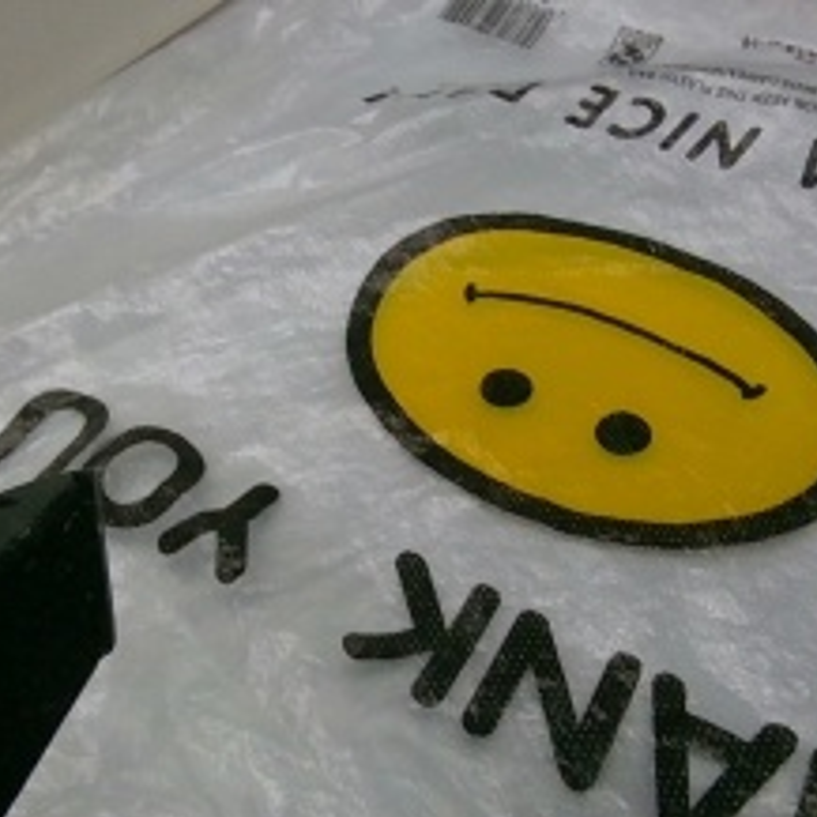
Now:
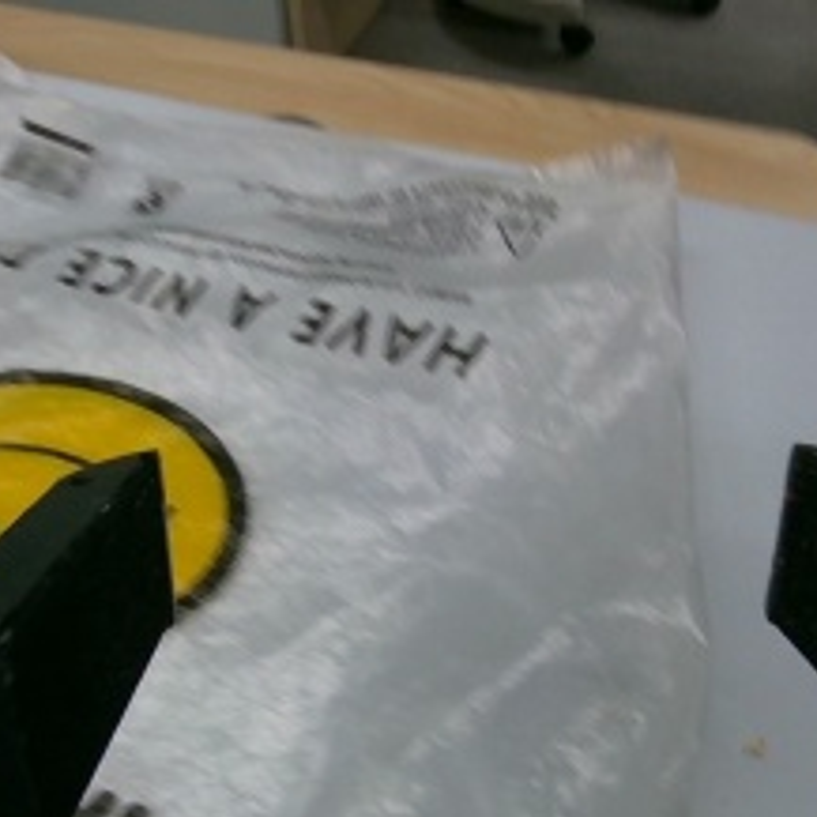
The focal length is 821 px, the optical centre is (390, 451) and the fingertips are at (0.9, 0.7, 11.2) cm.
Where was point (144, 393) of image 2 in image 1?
[684, 253]
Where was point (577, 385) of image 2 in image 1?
out of view
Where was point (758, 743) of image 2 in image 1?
out of view
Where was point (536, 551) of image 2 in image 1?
out of view
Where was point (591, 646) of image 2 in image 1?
out of view
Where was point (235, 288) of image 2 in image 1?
[808, 138]
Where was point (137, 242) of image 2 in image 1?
[662, 82]
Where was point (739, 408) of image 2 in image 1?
out of view
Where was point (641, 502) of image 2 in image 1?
out of view
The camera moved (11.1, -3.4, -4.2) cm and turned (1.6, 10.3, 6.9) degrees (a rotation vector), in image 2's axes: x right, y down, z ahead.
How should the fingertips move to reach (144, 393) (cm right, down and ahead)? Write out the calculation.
In image 1: (684, 253)
Lens distortion: small
With the camera's turn undone = (684, 253) rotated by (-1.6, -10.3, -6.9) degrees = (502, 262)
Parallax in x = 502 − 144 = 358 px
Pixels from centre = 502 − 390 = 112 px
Depth = (focal length × move right − pixels from centre × move ahead) / parallax = (821 × 11.1 − 112 × (-4.2)) / 358 = (9113.1 − (-470.4)) / 358 = 9583.5 / 358 = 26.8 cm
Right of the camera = (x − centre x) × depth / focal length = (144 − 390) × 26.8 / 821 = -8.0 cm
Down from the camera = (y − centre y) × depth / focal length = (393 − 451) × 26.8 / 821 = -1.9 cm
From the fingertips = (right, down, depth) − fingertips = (-8.0, -1.9, 26.8) − (0.9, 0.7, 11.2) = (-8.9, -2.6, 15.6) cm
Would the fingertips close on that exact spot? no
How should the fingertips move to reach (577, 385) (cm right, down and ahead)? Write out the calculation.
In image 1: out of view, so can't triangulate
Estimated depth ≈ 26.6 cm
Right of the camera = (x − centre x) × depth / focal length = (577 − 390) × 26.6 / 821 = 6.1 cm
Down from the camera = (y − centre y) × depth / focal length = (385 − 451) × 26.6 / 821 = -2.1 cm
From the fingertips = (right, down, depth) − fingertips = (6.1, -2.1, 26.6) − (0.9, 0.7, 11.2) = (5.2, -2.8, 15.4) cm
Would the fingertips close on that exact spot? no
